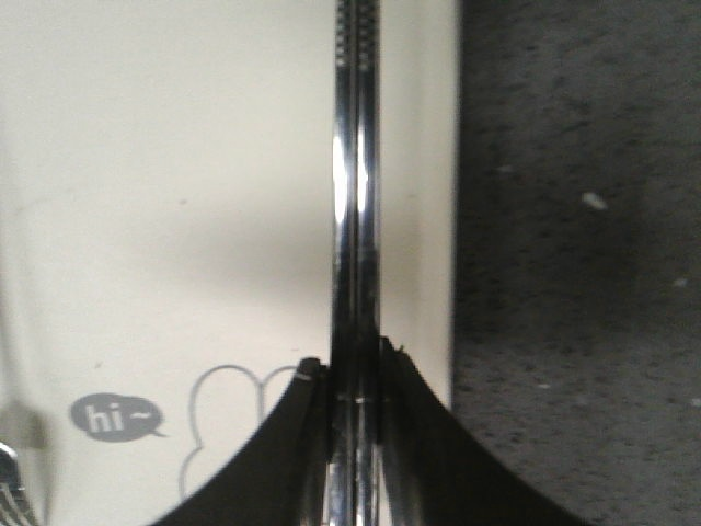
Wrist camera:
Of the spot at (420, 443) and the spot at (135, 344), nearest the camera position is the spot at (420, 443).
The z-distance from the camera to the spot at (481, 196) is 0.178 meters.
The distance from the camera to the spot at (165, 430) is 0.191 meters.
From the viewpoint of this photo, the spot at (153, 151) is 0.175 meters away.
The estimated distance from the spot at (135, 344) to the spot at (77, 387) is 0.026 meters.
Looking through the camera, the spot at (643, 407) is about 0.188 meters away.
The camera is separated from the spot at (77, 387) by 0.189 meters.
